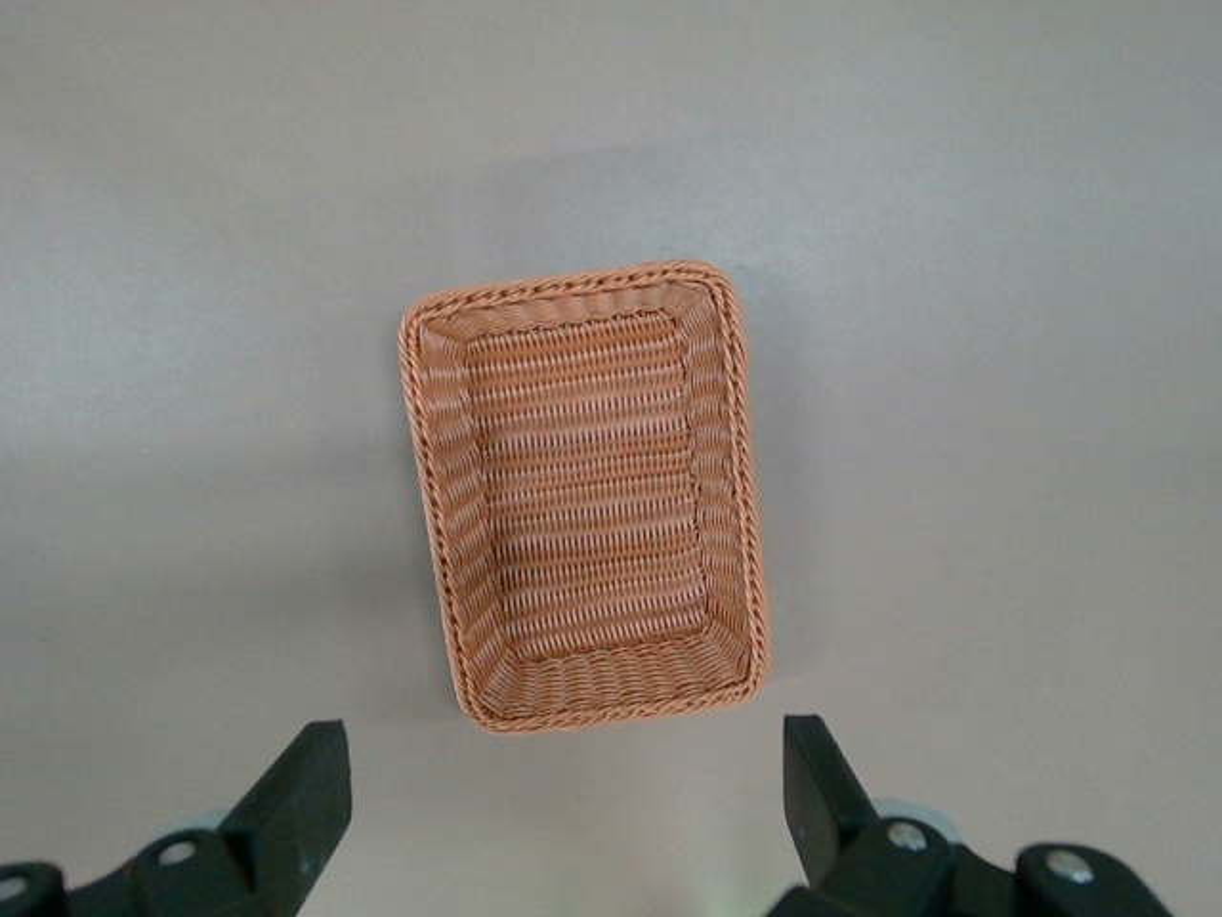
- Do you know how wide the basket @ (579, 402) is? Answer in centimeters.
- Roughly 24.0 cm.
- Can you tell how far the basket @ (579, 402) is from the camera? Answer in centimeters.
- Roughly 58.8 cm.
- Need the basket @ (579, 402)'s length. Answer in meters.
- Roughly 0.342 m.
